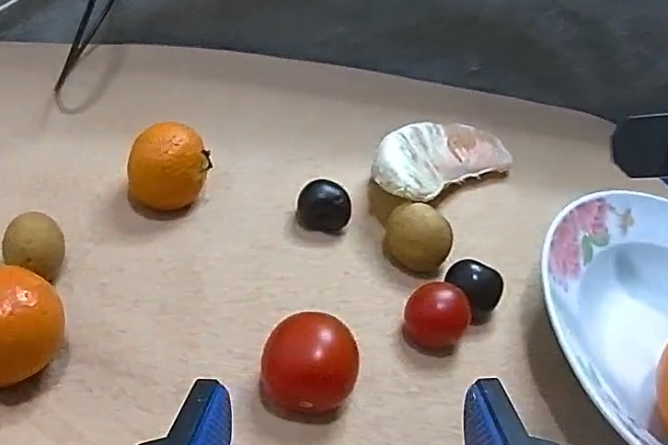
[request] Estimate how far from the lens the small red tomato @ column 438, row 313 is.
[reply] 20.3 cm
[request] From this photo, how wide is the small red tomato @ column 438, row 313?
[reply] 2.5 cm
